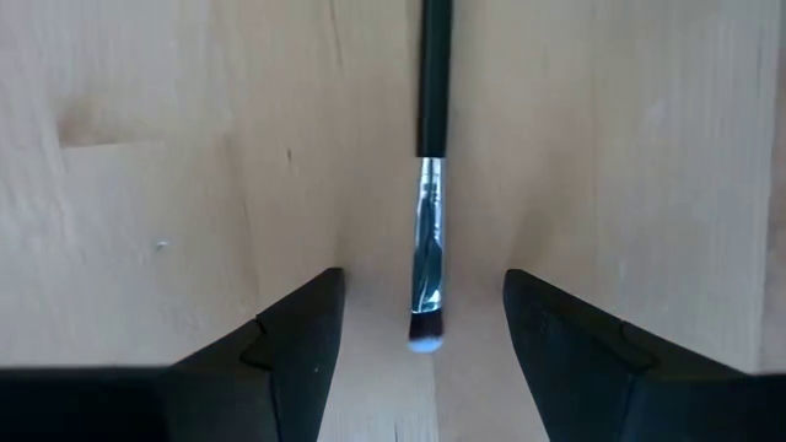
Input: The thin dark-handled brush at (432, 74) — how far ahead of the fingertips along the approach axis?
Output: 10mm
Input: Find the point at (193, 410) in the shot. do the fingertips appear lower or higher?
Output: higher
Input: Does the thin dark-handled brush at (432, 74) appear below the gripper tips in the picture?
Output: no
